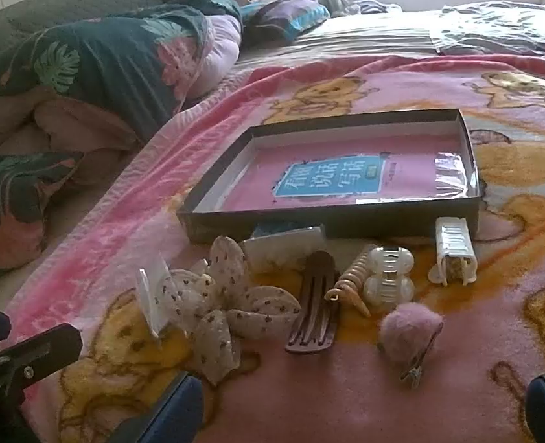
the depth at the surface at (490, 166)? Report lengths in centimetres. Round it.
The camera is 40 cm from the surface at (490, 166).

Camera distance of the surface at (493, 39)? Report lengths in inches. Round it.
Maybe 33 in.

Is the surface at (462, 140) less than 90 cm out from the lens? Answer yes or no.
Yes.

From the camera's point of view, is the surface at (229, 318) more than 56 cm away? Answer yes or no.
No.

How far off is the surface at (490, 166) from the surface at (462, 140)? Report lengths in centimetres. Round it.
approx 5 cm

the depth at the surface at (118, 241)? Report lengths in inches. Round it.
20 in or so.

